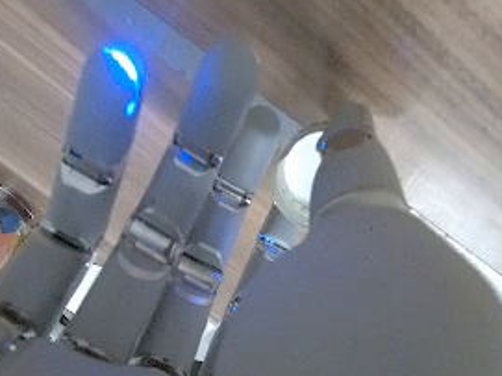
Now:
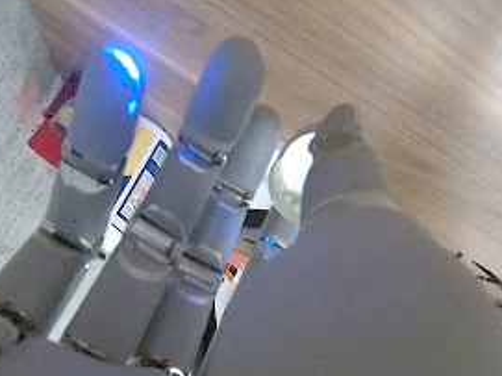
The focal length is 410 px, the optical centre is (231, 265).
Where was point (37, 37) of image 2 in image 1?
out of view
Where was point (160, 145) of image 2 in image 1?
hidden
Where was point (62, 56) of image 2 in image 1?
out of view
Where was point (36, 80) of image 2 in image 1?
out of view
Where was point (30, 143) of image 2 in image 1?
out of view
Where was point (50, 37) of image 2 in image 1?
out of view
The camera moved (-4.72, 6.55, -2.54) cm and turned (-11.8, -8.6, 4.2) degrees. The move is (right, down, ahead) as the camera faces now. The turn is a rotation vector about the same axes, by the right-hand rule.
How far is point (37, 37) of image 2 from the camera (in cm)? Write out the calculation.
In image 1: out of view, so can't triangulate
Depth by eye ≈ 64.5 cm
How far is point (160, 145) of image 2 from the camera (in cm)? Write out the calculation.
In image 1: hidden, so can't triangulate
Depth by eye ≈ 71.2 cm
